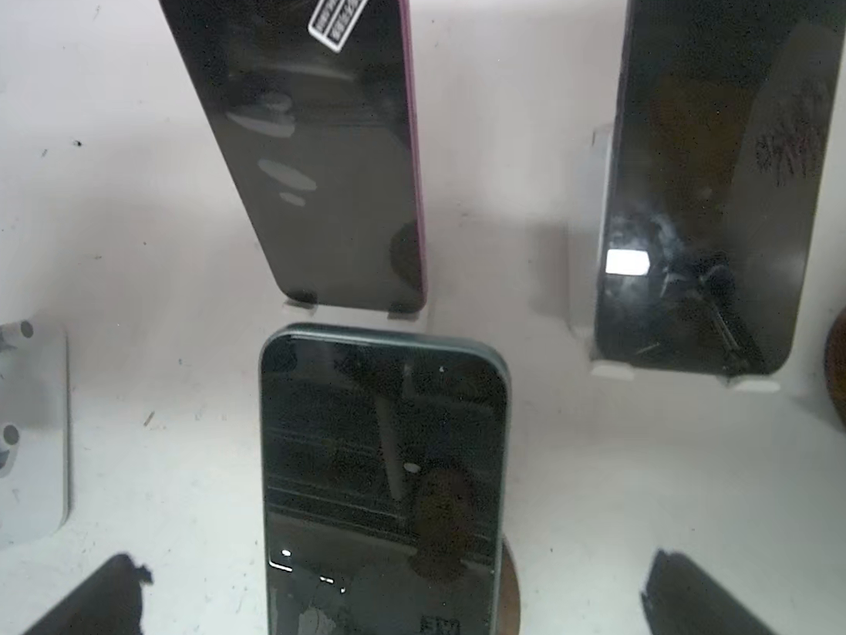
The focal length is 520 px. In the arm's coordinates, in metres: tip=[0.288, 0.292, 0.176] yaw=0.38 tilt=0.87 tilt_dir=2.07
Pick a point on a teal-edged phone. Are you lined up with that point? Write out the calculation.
Teal-edged phone: at (383, 532)
Going straight down, the gripper lands at: (423, 554)
Offset right in the image ≈ -0.011 m
Offset up in the image ≈ 0.005 m
Image right, in the arm's axes = (cos(yaw), sin(yaw)) = (cos(0.38), sin(0.38)) = (0.929, 0.371)
Image up, in the arm's axes = (-sin(yaw), cos(yaw)) = (-0.371, 0.929)
Move = offset right * image right + offset up * image up = -0.011 * (0.929, 0.371) + 0.005 * (-0.371, 0.929) = (-0.012, 0.001) m
Target = tip + move = (0.288, 0.292) + (-0.012, 0.001) = (0.276, 0.293) m
Length of the move = sqrt((-0.012)^2 + 0.001^2) = 0.012 m
Lined up (within 0.02 m)? 0.012 < 0.02, so yes
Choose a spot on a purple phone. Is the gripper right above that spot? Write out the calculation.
Purple phone: at (294, 133)
Going straight down, the gripper lands at: (423, 554)
Offset right in the image ≈ -0.037 m
Offset up in the image ≈ 0.119 m
Image right, in the arm's axes = (cos(yaw), sin(yaw)) = (cos(0.38), sin(0.38)) = (0.929, 0.371)
Image up, in the arm's axes = (-sin(yaw), cos(yaw)) = (-0.371, 0.929)
Move = offset right * image right + offset up * image up = -0.037 * (0.929, 0.371) + 0.119 * (-0.371, 0.929) = (-0.079, 0.097) m
Target = tip + move = (0.288, 0.292) + (-0.079, 0.097) = (0.209, 0.389) m
Length of the move = sqrt((-0.079)^2 + 0.097^2) = 0.125 m
Lined up (within 0.02 m)? 0.125 >= 0.02, so no
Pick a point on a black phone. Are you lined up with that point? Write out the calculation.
Black phone: at (719, 149)
Going straight down, the gripper lands at: (423, 554)
Offset right in the image ≈ 0.112 m
Offset up in the image ≈ 0.126 m
Image right, in the arm's axes = (cos(yaw), sin(yaw)) = (cos(0.38), sin(0.38)) = (0.929, 0.371)
Image up, in the arm's axes = (-sin(yaw), cos(yaw)) = (-0.371, 0.929)
Move = offset right * image right + offset up * image up = 0.112 * (0.929, 0.371) + 0.126 * (-0.371, 0.929) = (0.057, 0.159) m
Target = tip + move = (0.288, 0.292) + (0.057, 0.159) = (0.345, 0.451) m
Length of the move = sqrt(0.057^2 + 0.159^2) = 0.169 m
Lined up (within 0.02 m)? 0.169 >= 0.02, so no
